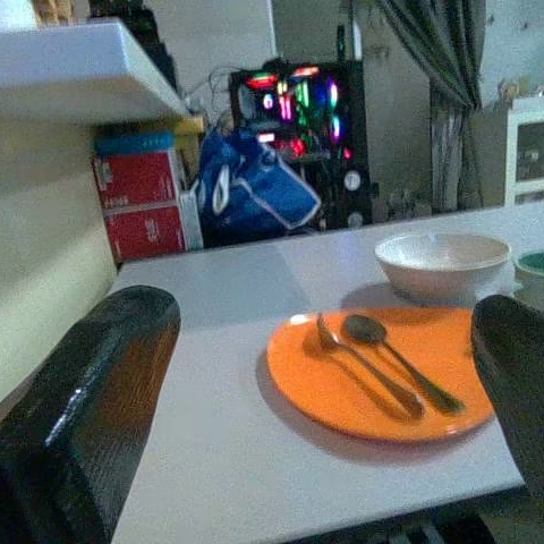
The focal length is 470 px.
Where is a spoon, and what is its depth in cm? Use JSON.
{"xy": [368, 331], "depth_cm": 47.9}
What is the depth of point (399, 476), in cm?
31.4
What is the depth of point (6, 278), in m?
0.48
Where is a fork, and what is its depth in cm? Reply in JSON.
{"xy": [331, 340], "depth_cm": 46.3}
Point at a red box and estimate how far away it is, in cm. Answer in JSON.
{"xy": [129, 180], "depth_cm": 86.3}
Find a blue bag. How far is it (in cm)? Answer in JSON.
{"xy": [253, 197], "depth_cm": 96.2}
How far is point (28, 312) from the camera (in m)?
0.52
